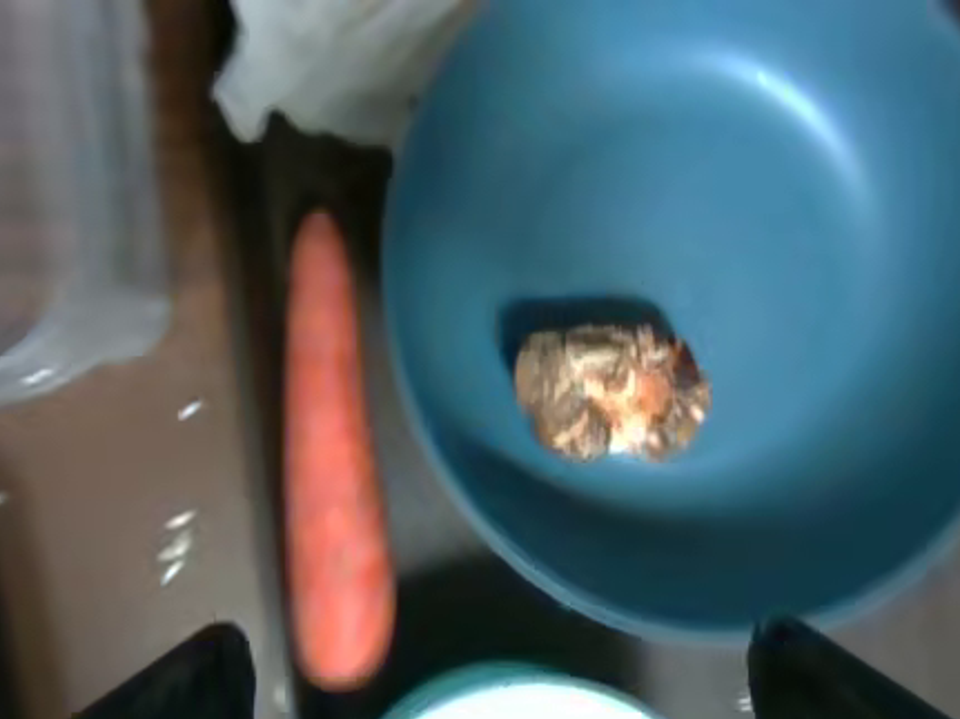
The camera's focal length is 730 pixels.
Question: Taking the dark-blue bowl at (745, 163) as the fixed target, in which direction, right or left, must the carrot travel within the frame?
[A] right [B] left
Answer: [A] right

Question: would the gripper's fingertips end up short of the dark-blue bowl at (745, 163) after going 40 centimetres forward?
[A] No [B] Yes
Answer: [A] No

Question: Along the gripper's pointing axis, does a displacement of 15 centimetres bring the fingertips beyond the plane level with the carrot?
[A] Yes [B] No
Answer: [A] Yes

